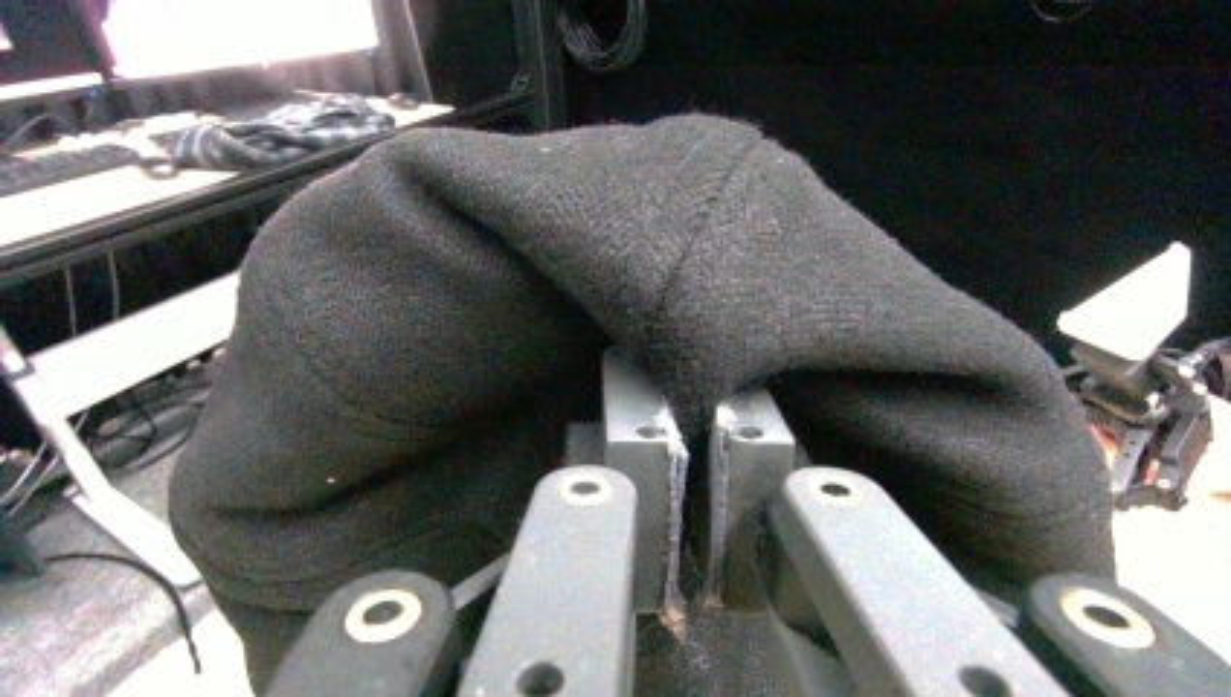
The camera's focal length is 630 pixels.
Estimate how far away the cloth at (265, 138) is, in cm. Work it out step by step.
Physical size ≈ 35.5 cm
Edge pixels: (175, 159), (376, 113)
Size in the image = √((376 - 175)² + (159 - 113)²) = 206 px
Depth = focal length · physical size / size in the image = 630 · 35.5 / 206 = 108.6 cm
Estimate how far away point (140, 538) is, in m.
1.312
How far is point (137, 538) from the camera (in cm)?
131.2
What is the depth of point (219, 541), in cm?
11.2
